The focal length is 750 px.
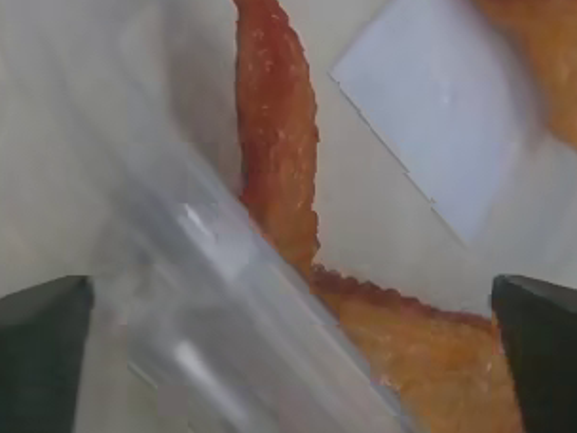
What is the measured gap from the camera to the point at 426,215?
0.567 feet

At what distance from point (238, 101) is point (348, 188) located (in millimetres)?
46

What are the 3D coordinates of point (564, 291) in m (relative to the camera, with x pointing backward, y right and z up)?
(-0.094, 0.034, -0.009)

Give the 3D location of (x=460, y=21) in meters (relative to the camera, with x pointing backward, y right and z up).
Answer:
(-0.185, 0.042, 0.047)

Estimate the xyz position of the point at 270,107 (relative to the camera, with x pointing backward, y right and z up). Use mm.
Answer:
(-119, -3, 17)

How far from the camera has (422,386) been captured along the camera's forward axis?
5.31 inches

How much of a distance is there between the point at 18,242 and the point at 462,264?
106 mm

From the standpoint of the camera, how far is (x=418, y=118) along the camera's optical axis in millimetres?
175

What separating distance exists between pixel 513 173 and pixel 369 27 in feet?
0.182

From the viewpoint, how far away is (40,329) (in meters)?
0.077

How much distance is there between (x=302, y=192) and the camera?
0.398ft

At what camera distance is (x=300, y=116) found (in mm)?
121

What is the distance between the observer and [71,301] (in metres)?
0.086

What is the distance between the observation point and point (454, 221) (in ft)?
0.584

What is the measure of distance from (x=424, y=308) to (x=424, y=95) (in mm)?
59

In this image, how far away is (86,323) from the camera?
0.091 metres
